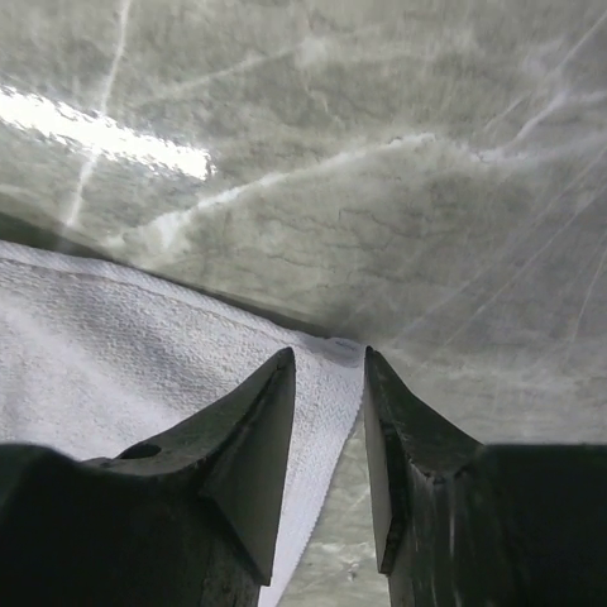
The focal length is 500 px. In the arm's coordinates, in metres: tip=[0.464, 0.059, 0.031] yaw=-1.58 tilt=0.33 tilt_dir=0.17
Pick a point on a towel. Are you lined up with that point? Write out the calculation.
Towel: at (80, 357)
Spot straight below the gripper: (332, 330)
Offset right in the picture ~ -0.087 m
Offset up in the picture ~ -0.012 m
Picture right, in the arm's axes = (cos(yaw), sin(yaw)) = (cos(-1.58), sin(-1.58)) = (-0.009, -1.000)
Picture up, in the arm's axes = (-sin(yaw), cos(yaw)) = (1.000, -0.009)
Move = offset right * picture right + offset up * picture up = -0.087 * (-0.009, -1.000) + (-0.012) * (1.000, -0.009) = (-0.011, 0.087) m
New position = tip + move = (0.464, 0.059) + (-0.011, 0.087) = (0.453, 0.146) m
Length of the move = sqrt((-0.011)**2 + 0.087**2) = 0.088 m
Lined up (within 0.02 m)? 0.088 >= 0.02, so no
